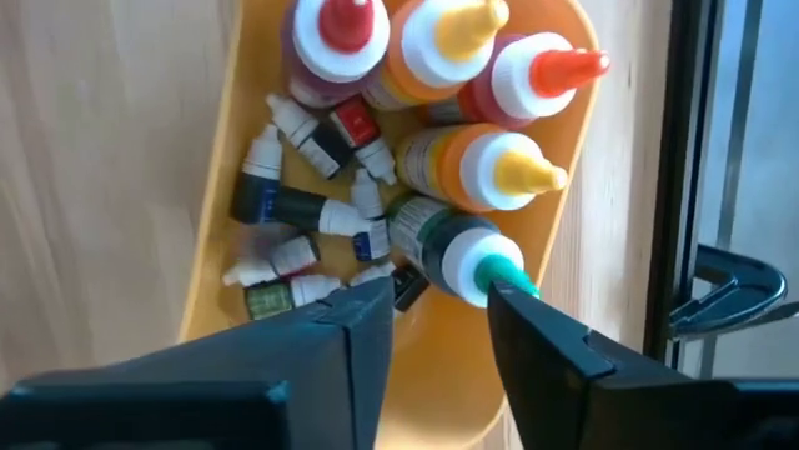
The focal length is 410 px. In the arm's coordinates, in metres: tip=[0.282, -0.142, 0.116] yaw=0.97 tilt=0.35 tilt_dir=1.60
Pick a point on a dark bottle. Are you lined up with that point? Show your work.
Dark bottle: pixel (465, 255)
Going straight down, the gripper lands at: (374, 235)
Offset right in the picture ≈ 0.017 m
Offset up in the picture ≈ 0.004 m
Picture right, in the arm's axes = (cos(yaw), sin(yaw)) = (cos(0.97), sin(0.97)) = (0.565, 0.825)
Picture up, in the arm's axes = (-sin(yaw), cos(yaw)) = (-0.825, 0.565)
Move = offset right × picture right + offset up × picture up = 0.017 × (0.565, 0.825) + 0.004 × (-0.825, 0.565) = (0.006, 0.016) m
Target = tip + move = (0.282, -0.142) + (0.006, 0.016) = (0.288, -0.126) m
Distance to move = √(0.006² + 0.016²) = 0.017 m
Lined up (within 0.02 m)? 0.017 < 0.02, so yes
